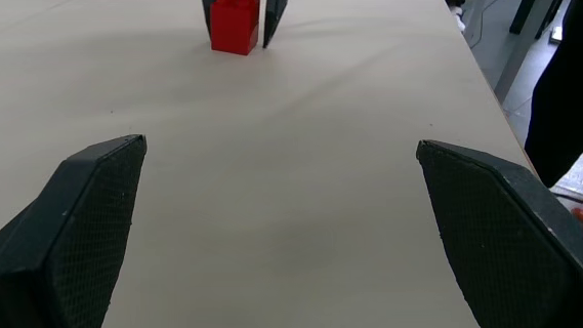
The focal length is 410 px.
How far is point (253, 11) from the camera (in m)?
0.321
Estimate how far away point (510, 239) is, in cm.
6.7
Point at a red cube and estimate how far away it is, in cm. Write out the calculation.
Location: (236, 14)
Opposite edges: (210, 21), (258, 24)
Size in the image = sqrt((258 - 210)^2 + (24 - 21)^2) = 48 px
Physical size ≈ 3.9 cm
Distance from the camera = focal length * physical size / size in the image = 410 * 3.9 / 48 = 33.3 cm
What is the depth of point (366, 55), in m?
0.347
